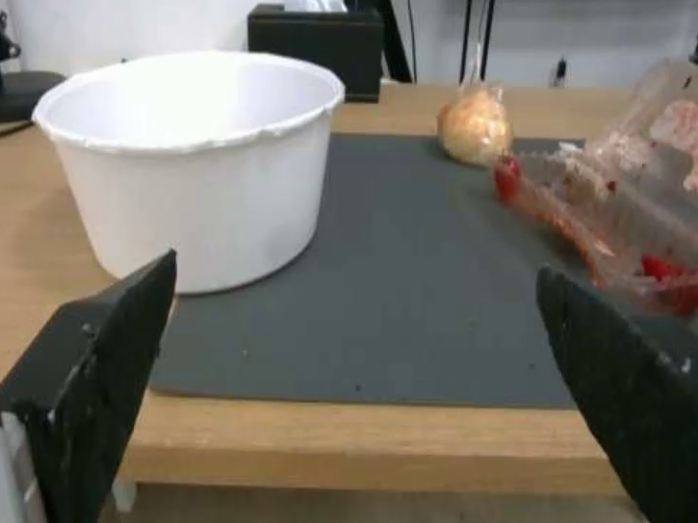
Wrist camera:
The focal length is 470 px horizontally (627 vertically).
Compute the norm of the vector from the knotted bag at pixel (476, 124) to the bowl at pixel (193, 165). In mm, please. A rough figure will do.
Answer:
336 millimeters
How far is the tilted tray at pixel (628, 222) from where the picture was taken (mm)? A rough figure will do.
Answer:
395 millimeters
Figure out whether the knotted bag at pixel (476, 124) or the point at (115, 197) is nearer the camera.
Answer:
the point at (115, 197)
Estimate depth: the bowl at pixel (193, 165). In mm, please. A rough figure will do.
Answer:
280 millimeters
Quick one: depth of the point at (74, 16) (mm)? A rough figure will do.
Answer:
770 millimeters
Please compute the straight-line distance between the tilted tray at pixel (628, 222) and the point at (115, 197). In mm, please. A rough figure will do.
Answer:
391 millimeters
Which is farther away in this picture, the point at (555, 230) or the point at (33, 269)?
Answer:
the point at (555, 230)
